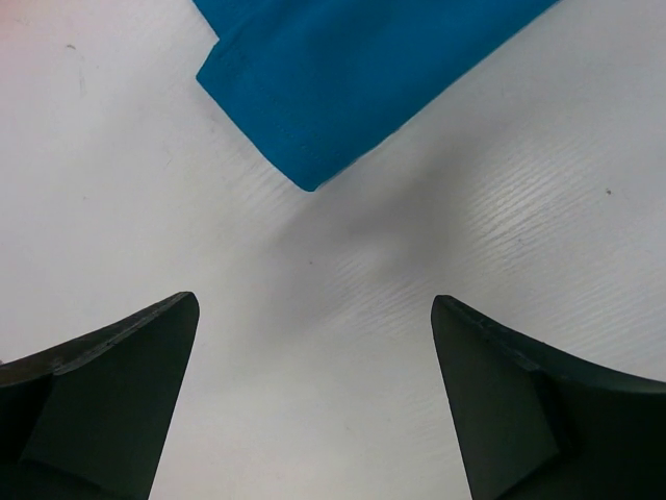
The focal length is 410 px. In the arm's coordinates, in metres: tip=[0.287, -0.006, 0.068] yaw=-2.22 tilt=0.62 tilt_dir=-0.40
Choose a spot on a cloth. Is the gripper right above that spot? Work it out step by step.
Cloth: at (317, 78)
Going straight down, the gripper lands at: (337, 259)
Gap right in the picture ≈ -0.004 m
Gap up in the picture ≈ 0.080 m
Picture right, in the arm's axes = (cos(yaw), sin(yaw)) = (cos(-2.22), sin(-2.22)) = (-0.605, -0.797)
Picture up, in the arm's axes = (-sin(yaw), cos(yaw)) = (0.797, -0.605)
Move = gap right · picture right + gap up · picture up = -0.004 · (-0.605, -0.797) + 0.080 · (0.797, -0.605) = (0.066, -0.045) m
Target = tip + move = (0.287, -0.006) + (0.066, -0.045) = (0.353, -0.051) m
Length of the move = √(0.066² + (-0.045)²) = 0.080 m
Lined up (within 0.02 m)? 0.080 ≥ 0.02, so no
